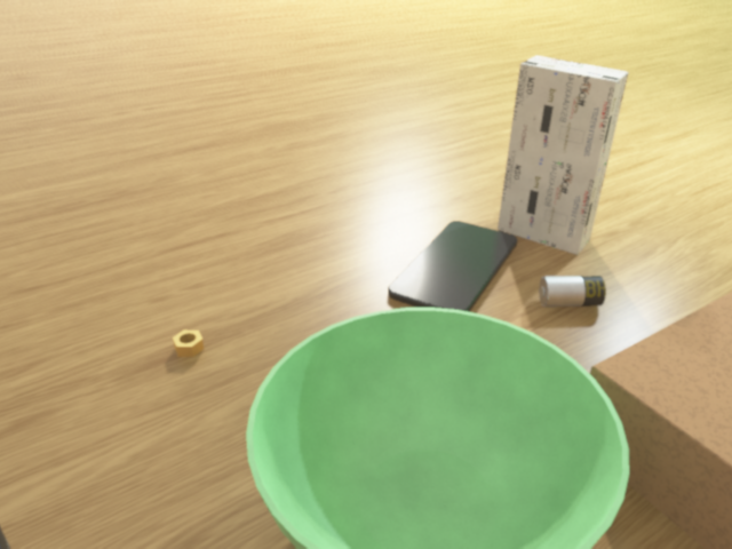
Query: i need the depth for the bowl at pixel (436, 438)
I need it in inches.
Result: About 15.9 inches
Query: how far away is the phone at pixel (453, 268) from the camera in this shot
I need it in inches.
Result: About 22.6 inches
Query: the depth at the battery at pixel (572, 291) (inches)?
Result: About 20.5 inches
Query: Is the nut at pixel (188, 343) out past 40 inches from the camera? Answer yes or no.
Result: No
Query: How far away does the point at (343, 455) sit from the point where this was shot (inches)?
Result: About 15.2 inches
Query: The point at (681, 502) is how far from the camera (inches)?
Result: About 13.7 inches
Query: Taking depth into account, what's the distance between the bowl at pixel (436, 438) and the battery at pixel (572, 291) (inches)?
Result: About 7.7 inches
